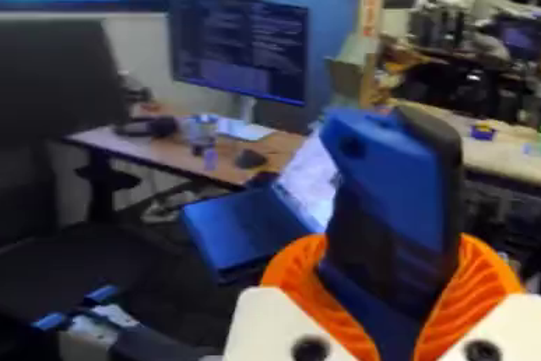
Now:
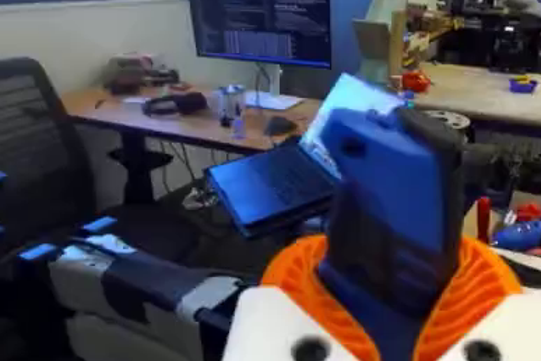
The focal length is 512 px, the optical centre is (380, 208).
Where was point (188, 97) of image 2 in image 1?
[160, 120]
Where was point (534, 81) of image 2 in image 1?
[493, 129]
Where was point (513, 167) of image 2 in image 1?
[470, 206]
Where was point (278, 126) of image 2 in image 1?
[250, 160]
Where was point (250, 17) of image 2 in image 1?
[229, 50]
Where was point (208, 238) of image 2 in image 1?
[166, 256]
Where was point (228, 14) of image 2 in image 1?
[207, 44]
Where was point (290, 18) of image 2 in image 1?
[267, 56]
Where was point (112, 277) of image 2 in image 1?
[119, 351]
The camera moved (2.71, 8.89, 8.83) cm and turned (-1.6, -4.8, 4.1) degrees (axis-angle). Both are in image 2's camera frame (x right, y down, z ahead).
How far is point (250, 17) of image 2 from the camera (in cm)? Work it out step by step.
In image 1: (229, 50)
Lens distortion: small
With the camera's turn undone = (229, 50) rotated by (1.6, 4.8, -4.1) degrees = (262, 47)
Shift in y = 47 - 17 = 30 px
Pixels from centre = 47 - 208 = -161 px
Depth = (focal length × move down - pixels from centre × move ahead) / shift = (512 × 8.89 - (-161) × 8.83) / 30 = (4551.68 - (-1421.63)) / 30 = 5973.31 / 30 = 199.1 cm
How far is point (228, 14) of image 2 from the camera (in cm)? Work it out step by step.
In image 1: (207, 44)
Lens distortion: small
With the camera's turn undone = (207, 44) rotated by (1.6, 4.8, -4.1) degrees = (241, 44)
Shift in y = 44 - 14 = 30 px
Pixels from centre = 44 - 208 = -164 px
Depth = (focal length × move down - pixels from centre × move ahead) / shift = (512 × 8.89 - (-164) × 8.83) / 30 = (4551.68 - (-1448.12)) / 30 = 5999.8 / 30 = 200.0 cm
